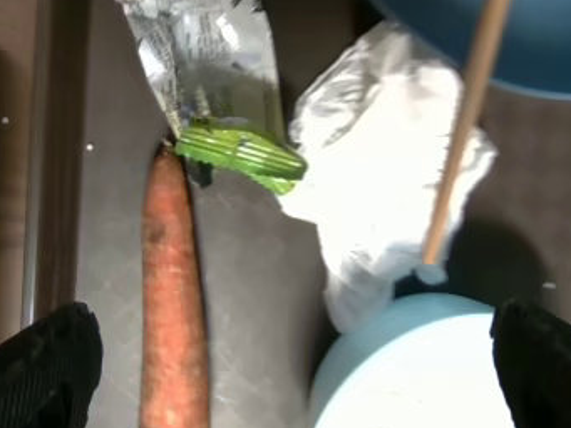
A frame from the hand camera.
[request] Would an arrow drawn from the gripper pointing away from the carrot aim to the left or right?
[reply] right
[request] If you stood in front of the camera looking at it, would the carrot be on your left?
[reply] no
